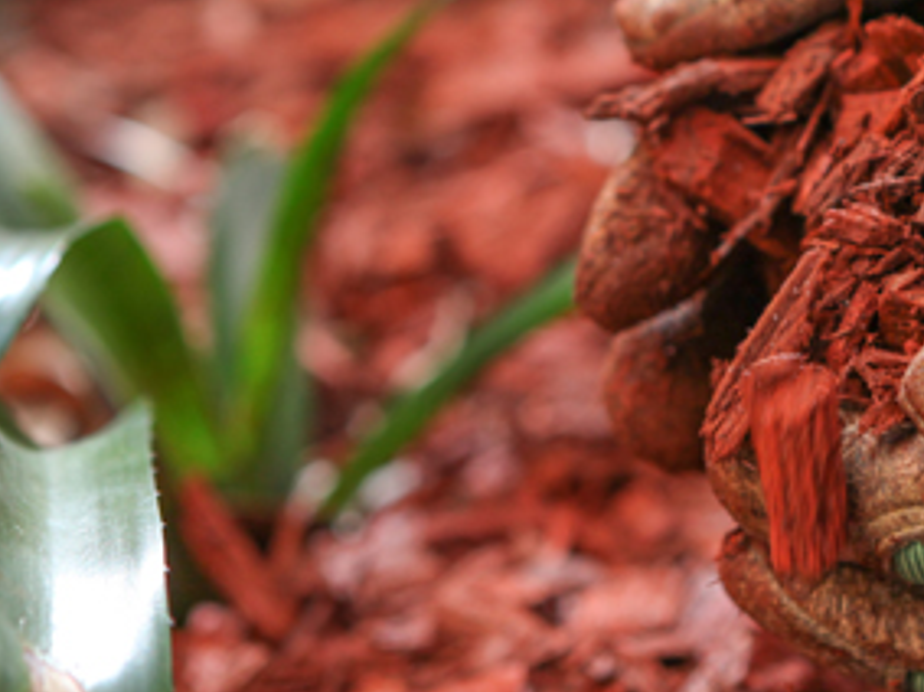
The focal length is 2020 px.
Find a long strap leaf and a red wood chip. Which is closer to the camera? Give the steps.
Long strap leaf: pixel (364, 79), depth ≈ 48.8 cm
Red wood chip: pixel (798, 465), depth ≈ 35.4 cm
Depths: 35.4 < 48.8
Closer: red wood chip
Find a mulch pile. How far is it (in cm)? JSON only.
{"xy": [879, 197], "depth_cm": 38.1}
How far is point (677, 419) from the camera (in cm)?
41.9
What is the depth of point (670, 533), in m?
0.502
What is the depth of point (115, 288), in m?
0.451
